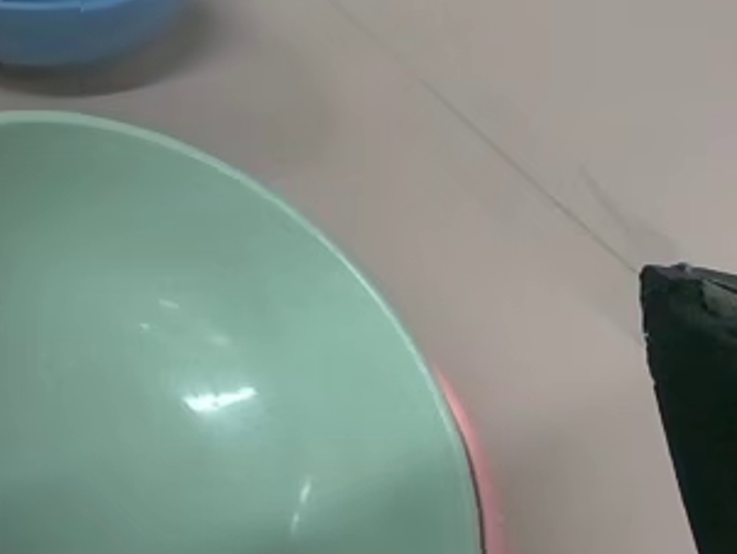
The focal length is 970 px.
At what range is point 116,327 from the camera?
231mm

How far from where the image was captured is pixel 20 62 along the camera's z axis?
0.300 m

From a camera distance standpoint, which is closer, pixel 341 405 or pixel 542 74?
pixel 341 405

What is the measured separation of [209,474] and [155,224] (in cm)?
6.1

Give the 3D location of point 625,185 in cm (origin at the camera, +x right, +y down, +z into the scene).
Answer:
(10.1, -3.8, 40.3)

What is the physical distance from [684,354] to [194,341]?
0.162m

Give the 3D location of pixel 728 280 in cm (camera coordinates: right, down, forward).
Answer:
(3.3, 0.0, 9.6)

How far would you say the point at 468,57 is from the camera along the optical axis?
17.02 inches

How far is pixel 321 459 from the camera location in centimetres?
23.2

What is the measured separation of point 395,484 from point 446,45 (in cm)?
26.1

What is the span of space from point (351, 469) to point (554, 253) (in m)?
0.156

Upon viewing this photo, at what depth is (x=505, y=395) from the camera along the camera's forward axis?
29.7 centimetres

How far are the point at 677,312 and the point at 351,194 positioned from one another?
0.250 metres

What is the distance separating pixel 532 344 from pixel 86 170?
0.539 feet

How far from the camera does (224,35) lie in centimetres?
38.3

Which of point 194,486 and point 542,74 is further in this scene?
point 542,74

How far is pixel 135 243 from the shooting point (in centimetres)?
22.6

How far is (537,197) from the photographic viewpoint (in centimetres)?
37.7

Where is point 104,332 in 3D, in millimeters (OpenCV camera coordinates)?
(-64, 13, 230)

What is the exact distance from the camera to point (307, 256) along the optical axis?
234mm
